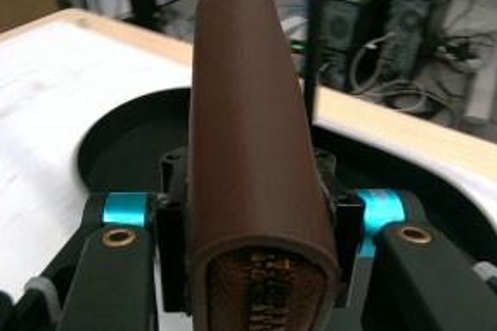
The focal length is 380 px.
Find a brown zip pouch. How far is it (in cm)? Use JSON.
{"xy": [264, 271], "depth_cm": 7.4}
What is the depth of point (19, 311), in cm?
6.6
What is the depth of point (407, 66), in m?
1.437
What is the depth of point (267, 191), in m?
0.079
